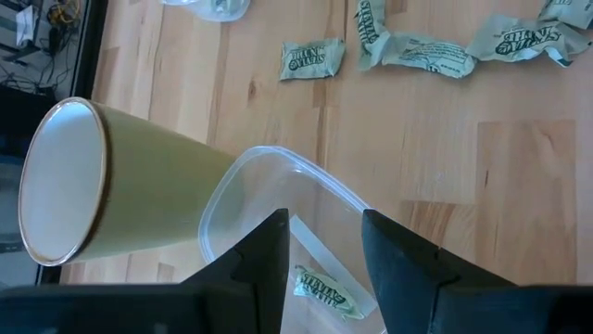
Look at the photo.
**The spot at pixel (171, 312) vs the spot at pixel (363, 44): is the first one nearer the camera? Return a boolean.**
true

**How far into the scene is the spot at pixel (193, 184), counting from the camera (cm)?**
approximately 20.0 cm

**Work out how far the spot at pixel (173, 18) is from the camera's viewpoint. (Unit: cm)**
approximately 33.0 cm

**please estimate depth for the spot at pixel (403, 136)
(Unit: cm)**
approximately 19.2 cm

